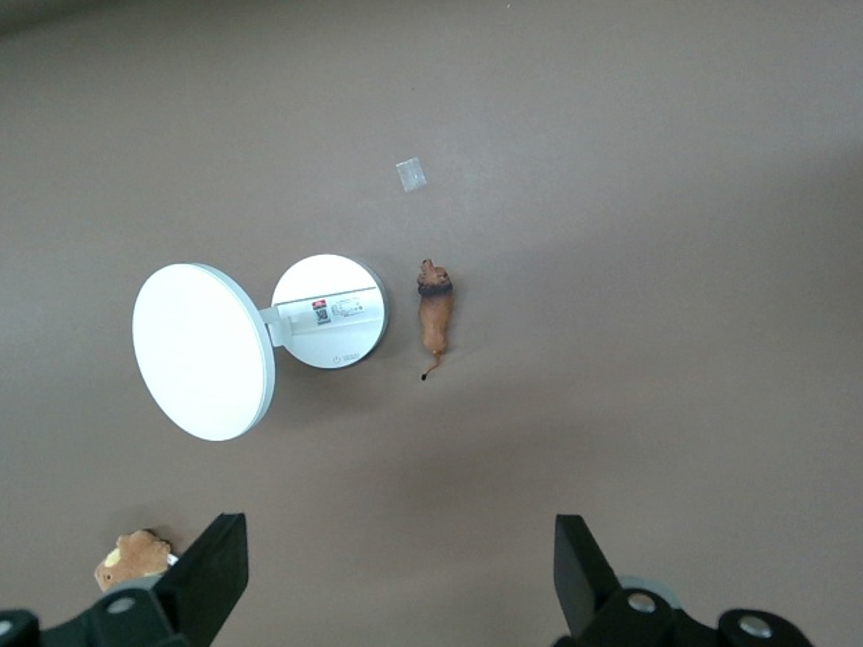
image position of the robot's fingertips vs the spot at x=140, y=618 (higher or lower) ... higher
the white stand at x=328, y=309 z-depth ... 21.3 in
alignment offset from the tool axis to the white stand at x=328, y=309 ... left 4.0 in and up 2.0 in
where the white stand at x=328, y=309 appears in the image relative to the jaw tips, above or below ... above
